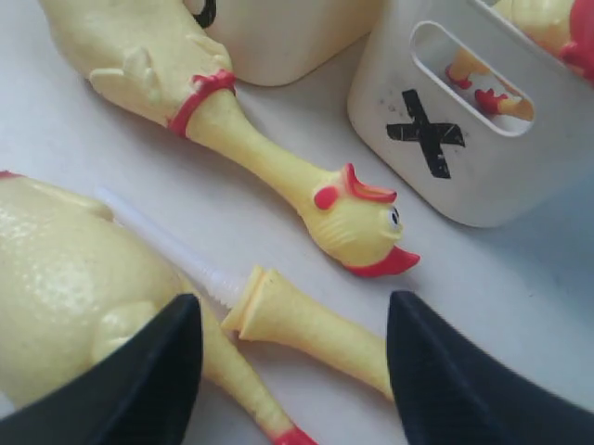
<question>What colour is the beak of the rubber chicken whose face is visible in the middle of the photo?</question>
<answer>Red or reddish orange.</answer>
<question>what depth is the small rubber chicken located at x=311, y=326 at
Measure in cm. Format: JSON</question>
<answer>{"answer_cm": 23.2}</answer>
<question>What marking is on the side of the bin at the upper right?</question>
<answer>It has a black X made of what looks like tape.</answer>
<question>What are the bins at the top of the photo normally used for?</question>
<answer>They are normally used for holding and storing things.</answer>
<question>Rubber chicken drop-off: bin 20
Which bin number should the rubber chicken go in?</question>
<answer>The rubber chicken should go in bin 20.</answer>
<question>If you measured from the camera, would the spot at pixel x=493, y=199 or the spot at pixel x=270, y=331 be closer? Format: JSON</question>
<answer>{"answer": "spot at pixel x=270, y=331"}</answer>
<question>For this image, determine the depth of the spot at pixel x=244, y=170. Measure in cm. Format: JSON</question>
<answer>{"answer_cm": 31.5}</answer>
